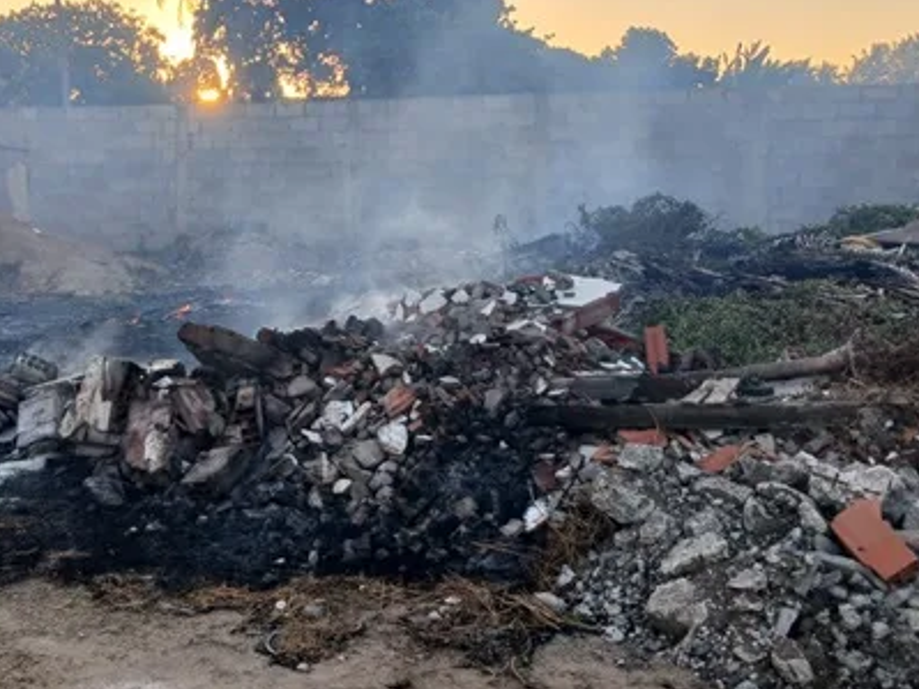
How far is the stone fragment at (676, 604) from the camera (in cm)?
408.2
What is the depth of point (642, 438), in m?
5.350
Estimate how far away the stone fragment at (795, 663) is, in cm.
370.7
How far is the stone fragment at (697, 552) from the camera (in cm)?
421.1
